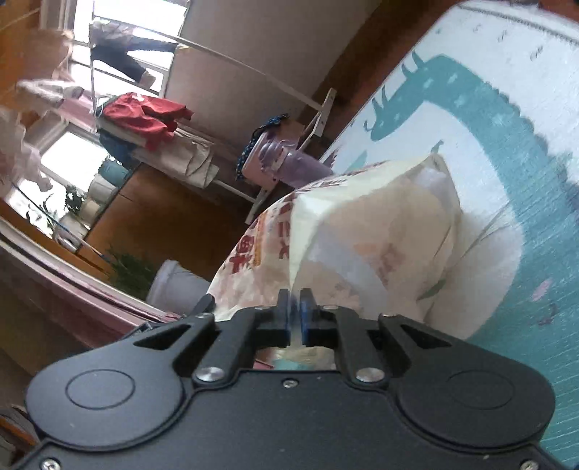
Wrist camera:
i need the depth for the spot at x=381, y=97
1. 26.7 centimeters
2. 58.0 centimeters
3. 85.4 centimeters
4. 39.4 centimeters
=> 2.
What is the depth value of the spot at x=471, y=188?
1. 7.1 centimeters
2. 14.9 centimeters
3. 10.3 centimeters
4. 21.6 centimeters
=> 4.
does the camera sit more than 200 centimeters from the white metal drying rack at pixel x=324, y=113
1. No
2. Yes
=> 1.
